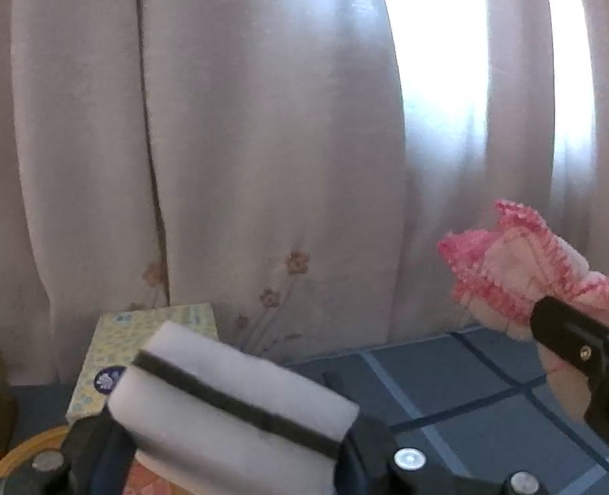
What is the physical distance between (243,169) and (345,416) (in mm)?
220

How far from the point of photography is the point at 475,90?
12.49 inches

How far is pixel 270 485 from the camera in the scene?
7.3 centimetres

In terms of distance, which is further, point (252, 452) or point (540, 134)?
point (540, 134)

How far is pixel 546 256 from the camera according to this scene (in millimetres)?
150

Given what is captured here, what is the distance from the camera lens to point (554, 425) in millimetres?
239

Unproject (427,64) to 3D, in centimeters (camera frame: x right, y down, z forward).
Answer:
(10.6, -15.0, 30.1)

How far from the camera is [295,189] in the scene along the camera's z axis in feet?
0.948

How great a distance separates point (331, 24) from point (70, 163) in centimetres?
20.0

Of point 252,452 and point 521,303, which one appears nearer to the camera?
point 252,452

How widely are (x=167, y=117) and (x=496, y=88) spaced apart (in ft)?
0.914

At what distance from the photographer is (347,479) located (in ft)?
0.257

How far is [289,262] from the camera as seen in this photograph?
0.308 meters

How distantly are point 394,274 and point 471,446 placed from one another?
0.155 m

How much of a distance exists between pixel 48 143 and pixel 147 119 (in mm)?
70

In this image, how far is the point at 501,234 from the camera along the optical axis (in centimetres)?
16.3

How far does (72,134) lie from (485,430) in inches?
13.54

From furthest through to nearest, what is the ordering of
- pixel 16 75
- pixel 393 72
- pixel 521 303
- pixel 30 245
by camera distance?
pixel 393 72 > pixel 30 245 > pixel 16 75 > pixel 521 303

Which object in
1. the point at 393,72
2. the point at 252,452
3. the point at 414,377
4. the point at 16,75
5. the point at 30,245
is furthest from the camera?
the point at 414,377

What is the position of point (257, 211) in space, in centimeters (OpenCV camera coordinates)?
(-3.4, -2.6, 29.2)

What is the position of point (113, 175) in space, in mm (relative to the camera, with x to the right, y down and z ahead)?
(-128, -51, 252)

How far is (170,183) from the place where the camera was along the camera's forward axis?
27.0cm

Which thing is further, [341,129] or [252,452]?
[341,129]
